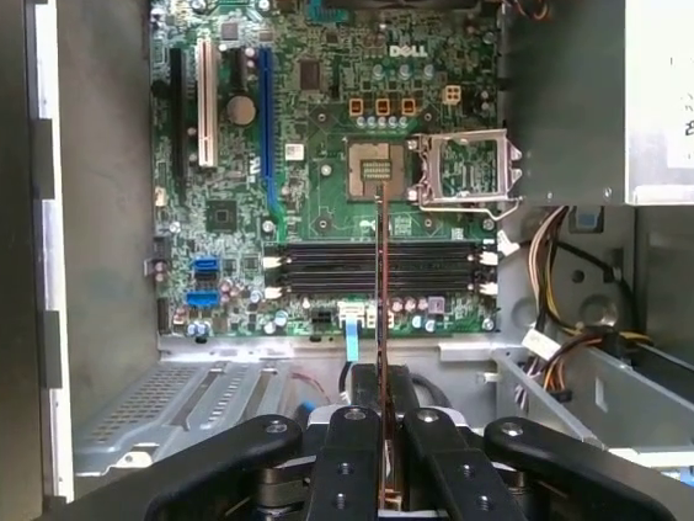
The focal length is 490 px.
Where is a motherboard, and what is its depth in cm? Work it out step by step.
Location: (298, 107)
Edges: (154, 154), (505, 159)
Span in pixels = sqrt((505 - 154)^2 + (159 - 154)^2) = 351 px
Physical span ≈ 24.3 cm
Distance = focal length * physical span / span in pixels = 490 * 24.3 / 351 = 33.9 cm
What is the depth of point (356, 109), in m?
0.339
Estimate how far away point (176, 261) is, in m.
0.347
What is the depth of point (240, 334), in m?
0.351
